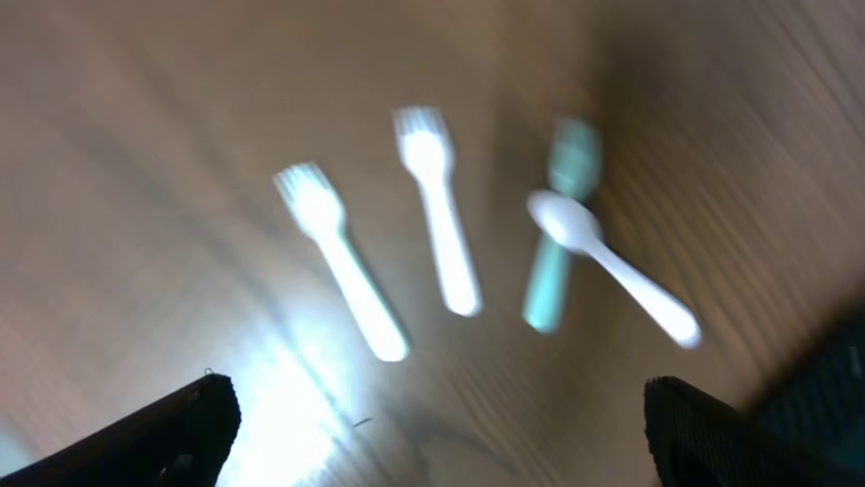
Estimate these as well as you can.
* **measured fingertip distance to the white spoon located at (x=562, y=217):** 0.258 meters
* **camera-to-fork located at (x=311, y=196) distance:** 0.328 meters
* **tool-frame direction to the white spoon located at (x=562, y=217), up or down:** down
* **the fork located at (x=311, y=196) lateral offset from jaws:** 0.094 meters to the left
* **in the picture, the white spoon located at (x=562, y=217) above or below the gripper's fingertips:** above
